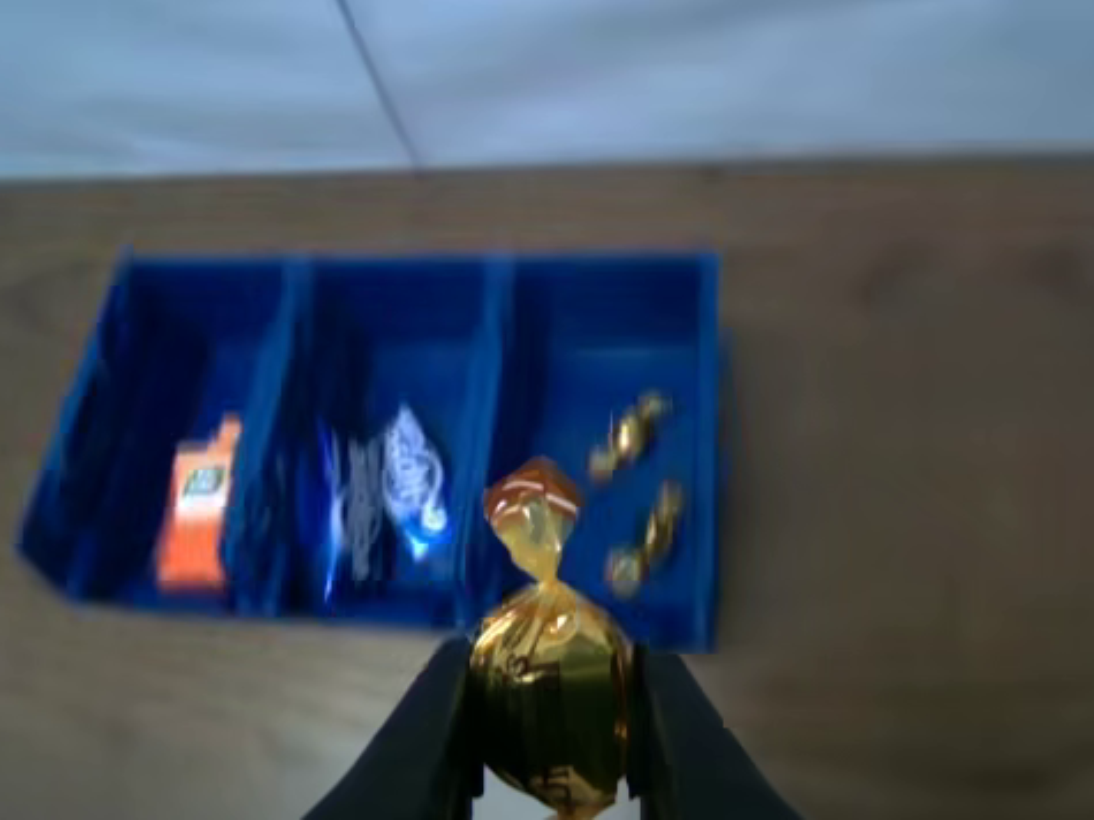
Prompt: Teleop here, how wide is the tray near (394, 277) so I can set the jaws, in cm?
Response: 17.0

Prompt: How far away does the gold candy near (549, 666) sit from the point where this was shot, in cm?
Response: 8.5

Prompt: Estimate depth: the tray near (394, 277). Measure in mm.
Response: 369

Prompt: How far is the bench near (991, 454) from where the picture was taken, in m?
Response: 0.370

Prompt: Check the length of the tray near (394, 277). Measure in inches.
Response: 11.6

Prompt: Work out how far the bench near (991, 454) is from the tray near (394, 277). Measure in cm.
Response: 30.6

